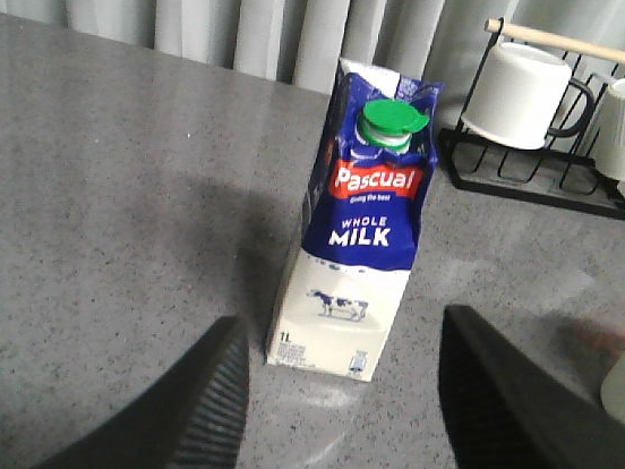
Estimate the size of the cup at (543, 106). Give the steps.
Real size ≈ 12.9 cm
Endpoints: (478, 79), (587, 124)
Apparent size = √((587 - 478)² + (124 - 79)²) = 118 px
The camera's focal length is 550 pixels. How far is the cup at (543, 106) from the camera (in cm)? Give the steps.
Distance = focal length · real size / apparent size = 550 · 12.9 / 118 = 60.1 cm
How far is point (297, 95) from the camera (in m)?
0.742
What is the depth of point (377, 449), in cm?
34.9
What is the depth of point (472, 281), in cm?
51.4
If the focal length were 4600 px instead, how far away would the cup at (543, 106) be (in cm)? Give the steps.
Distance = focal length · real size / apparent size = 4600 · 12.9 / 118 = 502.9 cm
